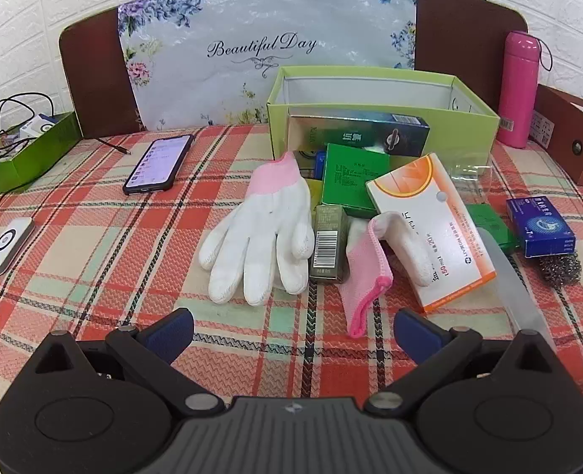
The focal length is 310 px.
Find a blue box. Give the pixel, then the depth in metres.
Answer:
(541, 225), 0.228 metres

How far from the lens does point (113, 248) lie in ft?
0.965

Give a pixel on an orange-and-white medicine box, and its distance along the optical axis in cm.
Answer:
[436,223], 22.0 cm

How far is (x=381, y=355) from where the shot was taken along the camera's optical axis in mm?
202

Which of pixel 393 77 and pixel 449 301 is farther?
pixel 393 77

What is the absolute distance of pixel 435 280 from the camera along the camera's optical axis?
213 millimetres

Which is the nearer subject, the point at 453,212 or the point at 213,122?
the point at 453,212

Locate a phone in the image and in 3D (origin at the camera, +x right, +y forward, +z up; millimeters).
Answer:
(158,164), at (-182, 393, 99)

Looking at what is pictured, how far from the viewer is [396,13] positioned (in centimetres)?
35.5

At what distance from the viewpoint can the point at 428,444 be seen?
0.044m

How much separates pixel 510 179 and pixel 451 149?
0.369 ft

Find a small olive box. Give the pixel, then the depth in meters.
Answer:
(329,244), 0.243 meters

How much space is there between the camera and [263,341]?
0.216 metres

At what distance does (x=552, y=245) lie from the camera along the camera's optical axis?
8.18 inches

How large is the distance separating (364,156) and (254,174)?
0.111 metres

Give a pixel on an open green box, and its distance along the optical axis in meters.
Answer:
[451,118], 0.297 meters

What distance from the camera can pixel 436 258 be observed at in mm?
216

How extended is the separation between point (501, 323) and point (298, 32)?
44.9cm

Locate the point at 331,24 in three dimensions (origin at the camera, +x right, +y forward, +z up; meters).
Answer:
(0.059, 0.381, 0.312)

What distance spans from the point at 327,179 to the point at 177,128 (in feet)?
1.178

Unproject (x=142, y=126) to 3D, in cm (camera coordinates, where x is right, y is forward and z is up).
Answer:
(-28.4, 52.0, 20.9)

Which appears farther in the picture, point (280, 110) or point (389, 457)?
point (280, 110)
